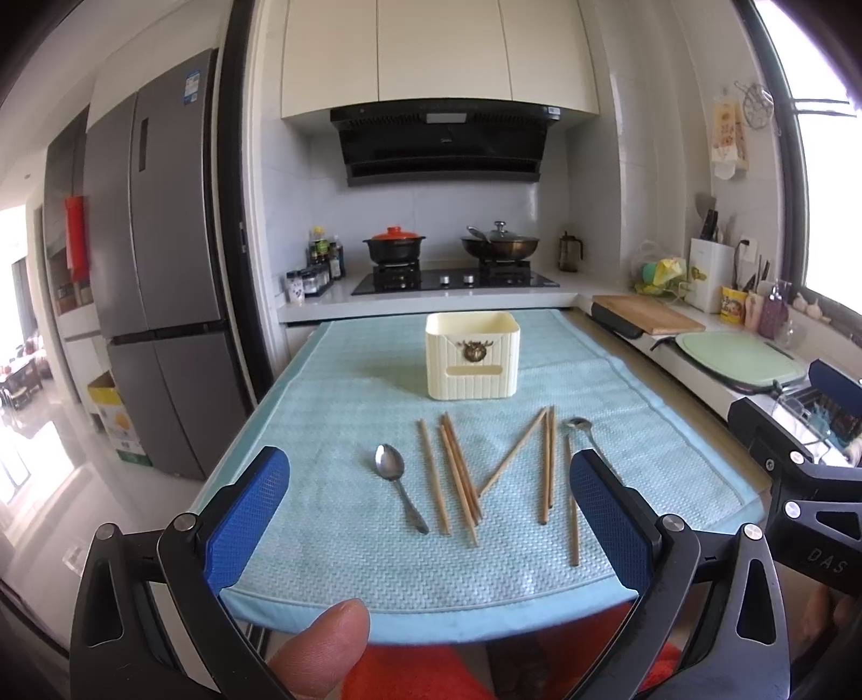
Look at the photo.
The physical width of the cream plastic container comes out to 6.3in.
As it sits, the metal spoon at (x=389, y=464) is 1.0in tall.
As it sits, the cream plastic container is 4.9in tall.
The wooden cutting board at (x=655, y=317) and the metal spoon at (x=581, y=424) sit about 18.9in from each other.
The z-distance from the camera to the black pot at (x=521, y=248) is 47.3in.
